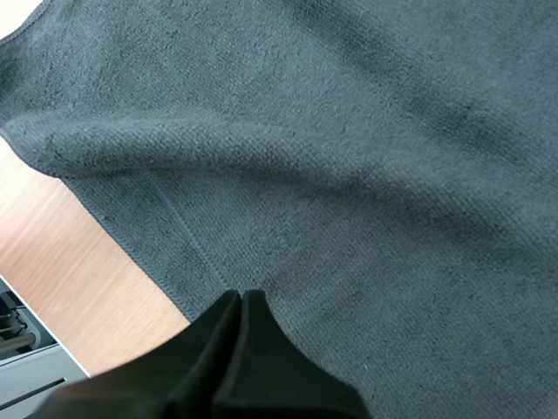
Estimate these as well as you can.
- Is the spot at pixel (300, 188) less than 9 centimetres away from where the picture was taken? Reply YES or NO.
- NO
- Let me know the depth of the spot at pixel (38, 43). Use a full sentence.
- The distance from the camera to the spot at pixel (38, 43) is 22.5 centimetres.
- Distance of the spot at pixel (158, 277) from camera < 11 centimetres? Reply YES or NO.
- NO
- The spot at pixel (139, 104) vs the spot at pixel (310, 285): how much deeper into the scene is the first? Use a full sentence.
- Depth-wise, the spot at pixel (139, 104) exceeds the spot at pixel (310, 285) by 2.8 centimetres.
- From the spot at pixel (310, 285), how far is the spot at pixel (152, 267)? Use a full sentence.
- A straight line from the spot at pixel (310, 285) to the spot at pixel (152, 267) would be 9.1 centimetres long.
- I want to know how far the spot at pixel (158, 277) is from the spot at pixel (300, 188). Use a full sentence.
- distance from the spot at pixel (158, 277) to the spot at pixel (300, 188) is roughly 9.5 centimetres
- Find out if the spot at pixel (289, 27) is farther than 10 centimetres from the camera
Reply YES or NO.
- YES
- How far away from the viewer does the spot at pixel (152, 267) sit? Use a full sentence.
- From the look of it, the spot at pixel (152, 267) is 19.3 centimetres from the camera.
